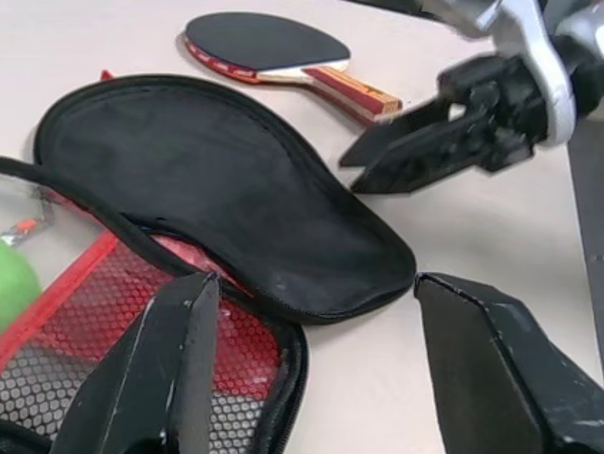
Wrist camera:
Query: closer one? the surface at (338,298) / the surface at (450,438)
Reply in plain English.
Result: The surface at (450,438), I think.
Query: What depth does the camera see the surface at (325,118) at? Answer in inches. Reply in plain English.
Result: 18.5 inches, roughly.
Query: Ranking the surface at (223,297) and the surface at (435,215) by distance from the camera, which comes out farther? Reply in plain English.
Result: It would be the surface at (435,215).
